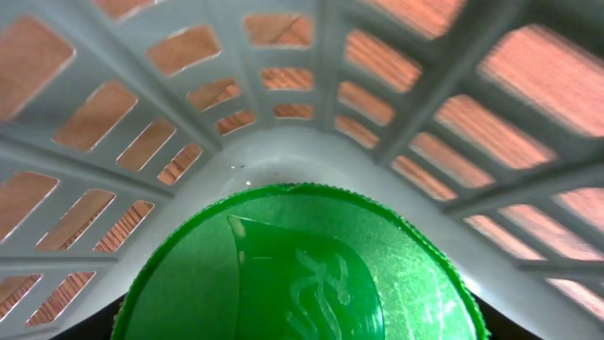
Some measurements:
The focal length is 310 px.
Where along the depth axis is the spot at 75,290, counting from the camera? Approx. 128 millimeters
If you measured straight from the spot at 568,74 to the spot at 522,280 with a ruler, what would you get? Approx. 135 millimeters
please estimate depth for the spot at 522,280 Approx. 124 millimeters
